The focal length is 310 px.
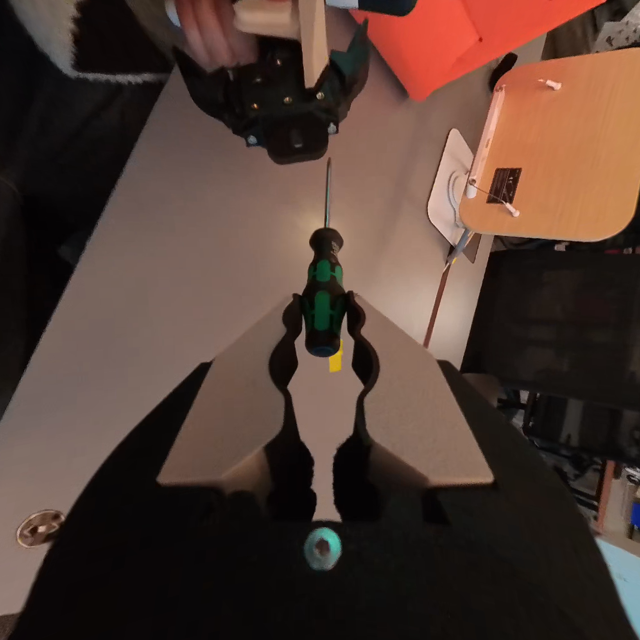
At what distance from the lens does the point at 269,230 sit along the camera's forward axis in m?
0.437

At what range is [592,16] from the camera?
10.421ft

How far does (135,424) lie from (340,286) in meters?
0.322

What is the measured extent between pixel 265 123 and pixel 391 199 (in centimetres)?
42.4

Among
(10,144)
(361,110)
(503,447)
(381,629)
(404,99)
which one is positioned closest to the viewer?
(381,629)

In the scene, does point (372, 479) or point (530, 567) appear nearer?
point (530, 567)

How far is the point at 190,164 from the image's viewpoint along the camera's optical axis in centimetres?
37.2

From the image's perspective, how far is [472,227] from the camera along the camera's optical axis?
539 millimetres

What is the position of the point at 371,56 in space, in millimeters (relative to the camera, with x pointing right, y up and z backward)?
(87, 434, -534)

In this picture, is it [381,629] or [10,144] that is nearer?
[381,629]

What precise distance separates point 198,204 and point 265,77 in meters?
0.203

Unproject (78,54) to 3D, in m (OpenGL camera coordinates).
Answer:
(-0.215, 0.237, -0.299)

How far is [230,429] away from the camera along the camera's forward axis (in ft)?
0.241

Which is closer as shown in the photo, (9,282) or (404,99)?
(9,282)

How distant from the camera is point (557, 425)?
187.4cm

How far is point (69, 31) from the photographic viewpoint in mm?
286

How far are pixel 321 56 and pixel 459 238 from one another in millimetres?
620

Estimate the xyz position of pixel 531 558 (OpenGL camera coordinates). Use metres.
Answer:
(0.035, -0.039, -0.049)

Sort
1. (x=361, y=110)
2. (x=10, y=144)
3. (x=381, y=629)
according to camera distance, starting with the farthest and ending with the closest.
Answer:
(x=361, y=110), (x=10, y=144), (x=381, y=629)

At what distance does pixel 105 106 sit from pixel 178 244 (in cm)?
15.4

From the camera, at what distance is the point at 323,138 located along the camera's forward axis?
0.203m

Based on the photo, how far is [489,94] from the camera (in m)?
0.786

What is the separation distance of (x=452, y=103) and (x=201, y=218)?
2.055ft
